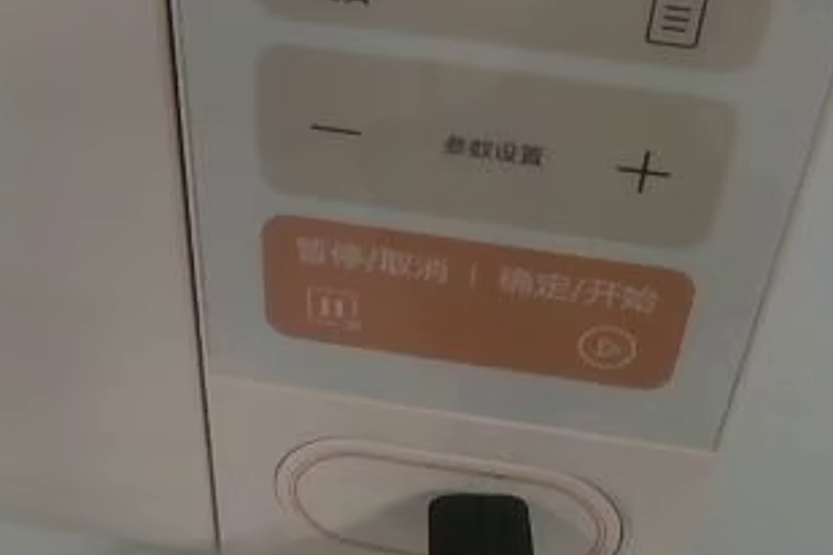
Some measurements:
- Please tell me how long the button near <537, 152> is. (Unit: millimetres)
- 58 mm
